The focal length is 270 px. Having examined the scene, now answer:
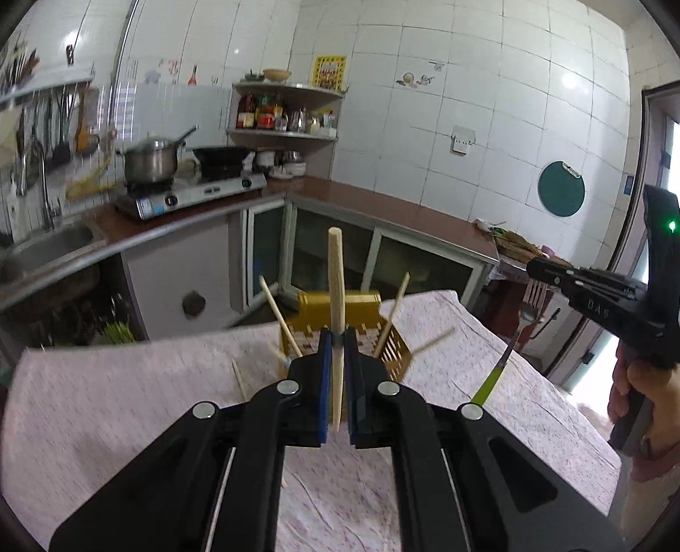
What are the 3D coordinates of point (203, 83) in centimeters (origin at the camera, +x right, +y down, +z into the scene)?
(-78.8, -111.3, 111.5)

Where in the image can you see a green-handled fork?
[509, 349]

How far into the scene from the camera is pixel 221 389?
13.61 inches

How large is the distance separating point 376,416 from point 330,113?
1886mm

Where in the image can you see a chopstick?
(337, 297)

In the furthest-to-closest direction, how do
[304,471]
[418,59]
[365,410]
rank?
[418,59] > [304,471] > [365,410]

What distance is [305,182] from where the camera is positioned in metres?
1.671

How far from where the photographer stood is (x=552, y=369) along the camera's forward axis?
51.71 inches

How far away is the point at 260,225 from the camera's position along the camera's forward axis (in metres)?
1.291

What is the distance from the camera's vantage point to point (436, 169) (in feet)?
4.947

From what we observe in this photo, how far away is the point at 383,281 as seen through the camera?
52.96 inches

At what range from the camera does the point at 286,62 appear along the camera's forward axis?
1.568 meters

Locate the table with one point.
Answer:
(119, 397)

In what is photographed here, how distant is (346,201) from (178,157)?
0.998 meters

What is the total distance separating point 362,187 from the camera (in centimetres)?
177.6

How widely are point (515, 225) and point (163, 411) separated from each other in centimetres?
181.4

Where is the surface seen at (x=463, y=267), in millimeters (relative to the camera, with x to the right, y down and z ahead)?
(548, -35, 1109)

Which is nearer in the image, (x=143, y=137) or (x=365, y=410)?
(x=365, y=410)

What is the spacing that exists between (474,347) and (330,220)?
3.291 feet

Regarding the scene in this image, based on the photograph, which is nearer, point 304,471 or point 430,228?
point 304,471
